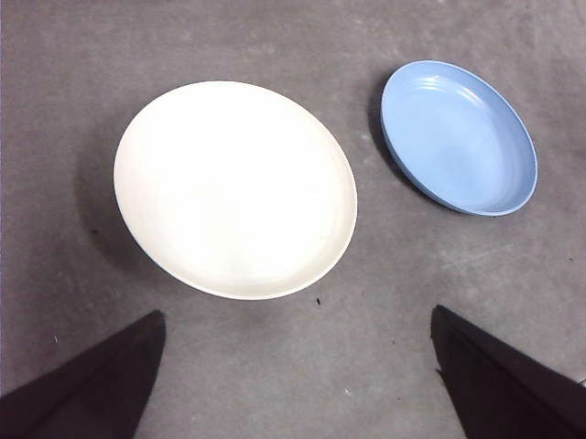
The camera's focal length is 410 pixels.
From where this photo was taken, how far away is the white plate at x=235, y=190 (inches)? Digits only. 14.4
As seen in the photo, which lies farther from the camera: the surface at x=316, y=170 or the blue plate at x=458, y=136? blue plate at x=458, y=136
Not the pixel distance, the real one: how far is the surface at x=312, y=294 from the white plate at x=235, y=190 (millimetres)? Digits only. 113
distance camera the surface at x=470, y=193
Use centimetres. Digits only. 45.6
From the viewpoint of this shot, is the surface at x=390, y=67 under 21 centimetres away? No
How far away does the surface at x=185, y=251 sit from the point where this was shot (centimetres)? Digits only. 32.6
